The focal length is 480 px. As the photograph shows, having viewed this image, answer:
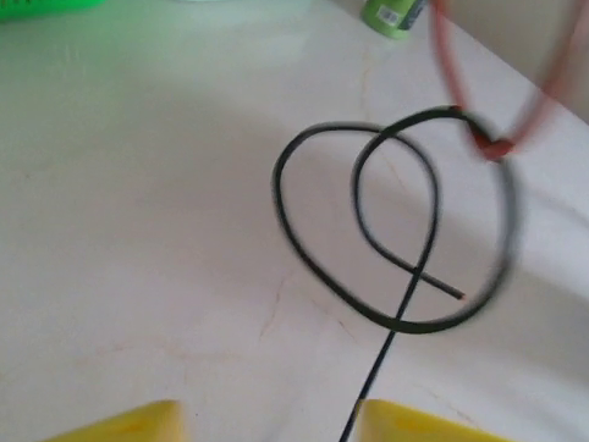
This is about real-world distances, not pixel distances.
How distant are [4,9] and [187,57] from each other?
10.8 cm

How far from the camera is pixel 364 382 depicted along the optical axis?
8.65 inches

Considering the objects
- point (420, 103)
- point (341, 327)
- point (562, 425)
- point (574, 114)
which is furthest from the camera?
point (574, 114)

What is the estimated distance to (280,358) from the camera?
0.688ft

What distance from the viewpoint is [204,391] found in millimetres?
186

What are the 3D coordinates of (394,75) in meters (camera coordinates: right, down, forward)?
(0.085, -0.125, 0.425)

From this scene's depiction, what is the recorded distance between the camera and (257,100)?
0.32 meters

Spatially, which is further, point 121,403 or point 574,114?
point 574,114

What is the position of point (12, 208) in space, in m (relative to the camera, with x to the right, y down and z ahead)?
(-0.122, -0.006, 0.200)

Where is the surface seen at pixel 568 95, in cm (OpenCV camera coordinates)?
(31.9, -14.6, 58.8)

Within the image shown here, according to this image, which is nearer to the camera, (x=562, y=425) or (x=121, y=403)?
(x=121, y=403)

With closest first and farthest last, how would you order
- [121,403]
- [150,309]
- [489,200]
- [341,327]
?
[121,403]
[150,309]
[341,327]
[489,200]

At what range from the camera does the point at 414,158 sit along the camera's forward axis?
0.36 meters

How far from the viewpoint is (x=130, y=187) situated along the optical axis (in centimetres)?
23.4

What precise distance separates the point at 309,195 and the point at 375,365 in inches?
4.13

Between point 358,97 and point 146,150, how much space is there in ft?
0.61

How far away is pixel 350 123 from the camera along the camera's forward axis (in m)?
0.35

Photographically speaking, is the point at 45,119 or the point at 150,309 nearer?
the point at 150,309

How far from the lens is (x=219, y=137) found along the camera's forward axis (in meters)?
0.28

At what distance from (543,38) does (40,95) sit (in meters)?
0.55

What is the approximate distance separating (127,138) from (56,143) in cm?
3.6

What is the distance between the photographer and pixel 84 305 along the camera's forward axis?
18.7 cm
